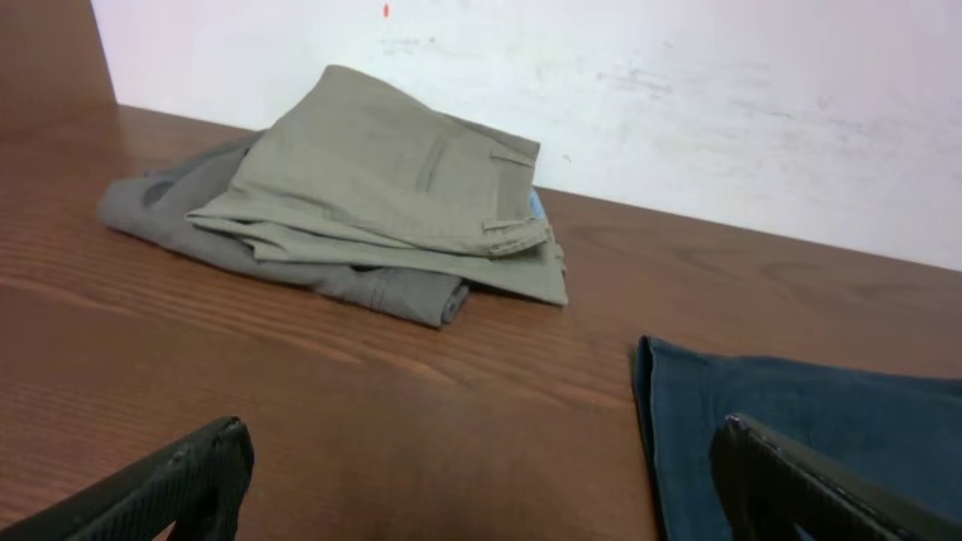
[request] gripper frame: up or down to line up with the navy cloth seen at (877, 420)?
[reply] Down.
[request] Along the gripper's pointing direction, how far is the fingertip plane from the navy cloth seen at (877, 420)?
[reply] About 18.6 centimetres.
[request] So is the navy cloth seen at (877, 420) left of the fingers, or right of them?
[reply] Right.
